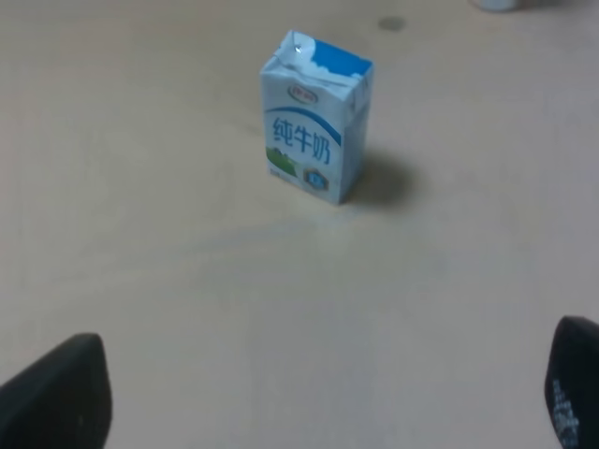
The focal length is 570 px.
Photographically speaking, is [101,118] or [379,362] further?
[101,118]

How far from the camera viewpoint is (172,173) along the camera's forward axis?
17.31 inches

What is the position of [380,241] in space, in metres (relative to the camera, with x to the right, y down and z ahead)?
(0.058, 0.015, 0.406)

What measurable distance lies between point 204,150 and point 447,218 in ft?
0.64

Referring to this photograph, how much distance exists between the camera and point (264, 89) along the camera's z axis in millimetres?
364

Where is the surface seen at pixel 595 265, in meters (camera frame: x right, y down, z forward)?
(0.204, 0.030, 0.395)

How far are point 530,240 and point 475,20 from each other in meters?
0.24

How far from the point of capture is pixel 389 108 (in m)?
0.48

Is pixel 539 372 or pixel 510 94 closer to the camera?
pixel 539 372

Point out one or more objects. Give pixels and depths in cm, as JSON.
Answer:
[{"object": "carton", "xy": [315, 116], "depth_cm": 36.1}]

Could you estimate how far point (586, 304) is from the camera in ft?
1.24

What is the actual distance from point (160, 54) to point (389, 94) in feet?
0.68

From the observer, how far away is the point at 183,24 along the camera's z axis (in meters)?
0.54

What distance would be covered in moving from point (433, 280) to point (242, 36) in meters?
0.29

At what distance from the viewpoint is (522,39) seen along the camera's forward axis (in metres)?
0.52

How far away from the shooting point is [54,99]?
48.0 cm

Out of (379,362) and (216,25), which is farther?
(216,25)

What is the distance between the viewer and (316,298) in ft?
1.25
